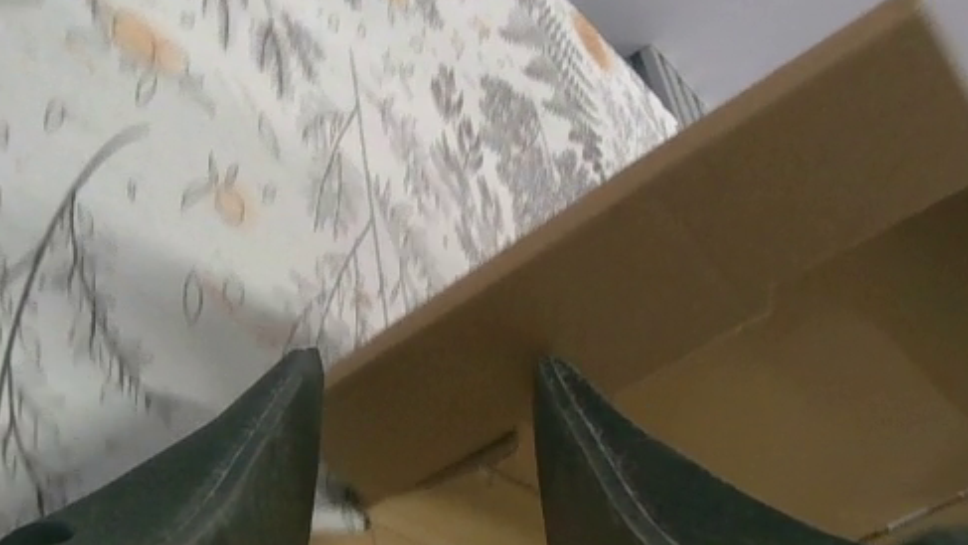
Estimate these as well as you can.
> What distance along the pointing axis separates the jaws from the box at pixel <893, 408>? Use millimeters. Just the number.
30
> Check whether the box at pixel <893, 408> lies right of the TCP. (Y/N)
Y.
